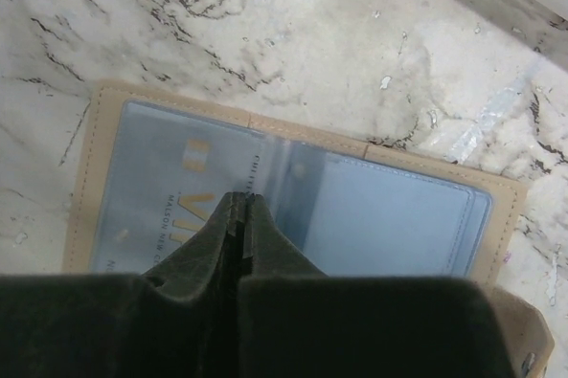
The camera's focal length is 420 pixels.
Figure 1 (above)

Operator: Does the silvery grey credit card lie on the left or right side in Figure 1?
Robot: Right.
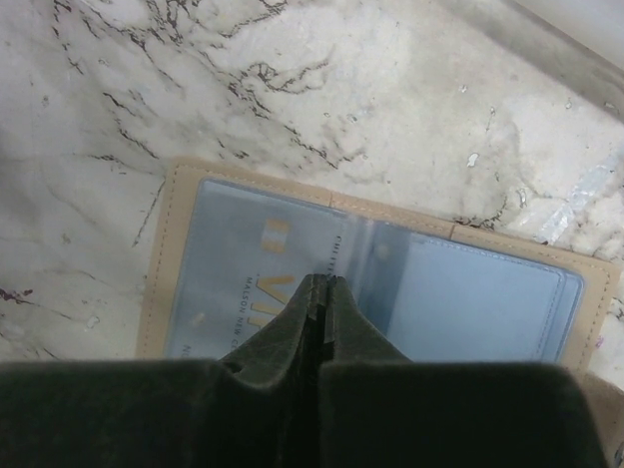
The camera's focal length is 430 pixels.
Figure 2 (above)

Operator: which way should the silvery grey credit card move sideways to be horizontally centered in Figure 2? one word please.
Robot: Left.
